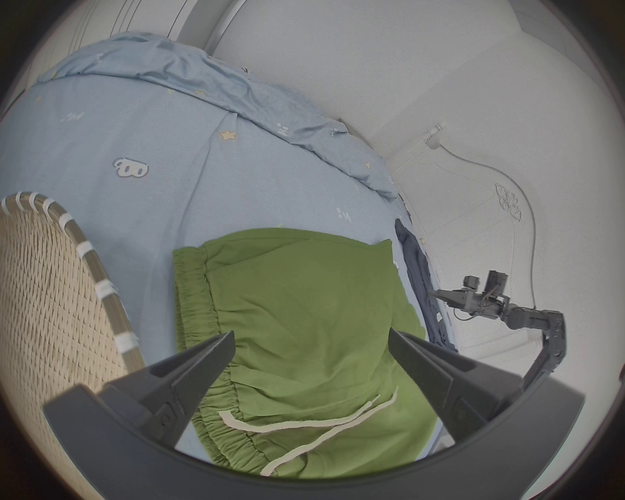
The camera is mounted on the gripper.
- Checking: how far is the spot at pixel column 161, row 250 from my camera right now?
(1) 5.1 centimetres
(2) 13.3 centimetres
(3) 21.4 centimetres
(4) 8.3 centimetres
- (2) 13.3 centimetres
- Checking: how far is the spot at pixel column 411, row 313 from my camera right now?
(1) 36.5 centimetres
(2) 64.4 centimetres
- (1) 36.5 centimetres
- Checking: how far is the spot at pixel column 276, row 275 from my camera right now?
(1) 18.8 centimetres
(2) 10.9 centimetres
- (1) 18.8 centimetres
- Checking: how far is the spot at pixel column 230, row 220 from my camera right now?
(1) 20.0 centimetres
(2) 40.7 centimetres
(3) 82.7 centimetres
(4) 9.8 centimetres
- (1) 20.0 centimetres
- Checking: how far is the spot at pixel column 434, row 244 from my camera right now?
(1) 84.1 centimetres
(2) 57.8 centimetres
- (1) 84.1 centimetres
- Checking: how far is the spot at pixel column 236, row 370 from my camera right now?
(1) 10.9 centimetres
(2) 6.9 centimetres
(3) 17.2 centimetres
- (1) 10.9 centimetres
